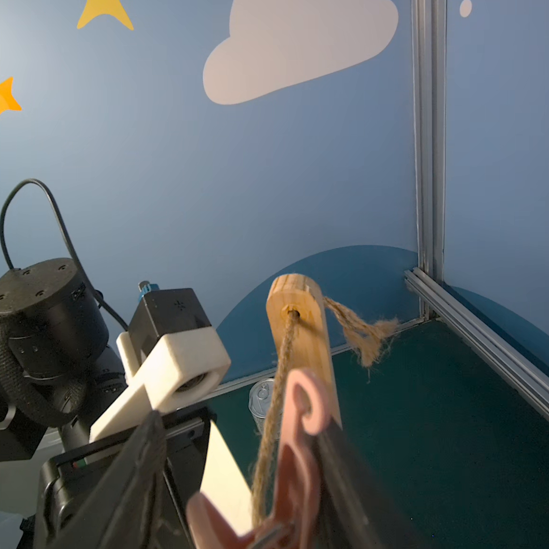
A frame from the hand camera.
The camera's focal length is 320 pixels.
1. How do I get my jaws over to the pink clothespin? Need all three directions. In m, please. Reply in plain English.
Roughly 0.01m right, 0.01m down and 0.02m back.
